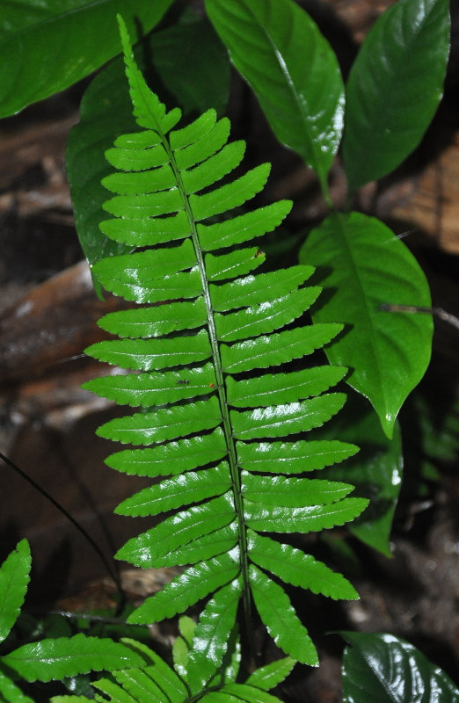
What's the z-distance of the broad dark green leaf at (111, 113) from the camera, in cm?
about 42.4 cm
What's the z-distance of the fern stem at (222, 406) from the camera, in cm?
about 37.0 cm
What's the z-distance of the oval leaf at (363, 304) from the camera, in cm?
about 39.4 cm
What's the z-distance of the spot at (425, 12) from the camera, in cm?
about 43.4 cm
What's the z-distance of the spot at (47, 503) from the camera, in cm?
about 50.5 cm
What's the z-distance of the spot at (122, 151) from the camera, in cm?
about 36.3 cm
